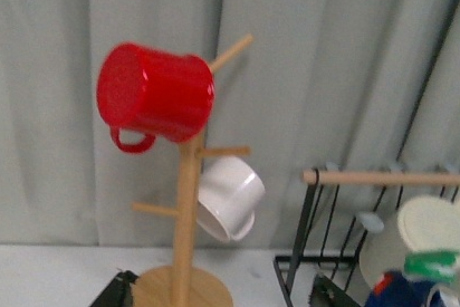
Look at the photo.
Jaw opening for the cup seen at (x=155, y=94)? approx. 8.9 centimetres
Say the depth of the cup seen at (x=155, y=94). approx. 32.3 centimetres
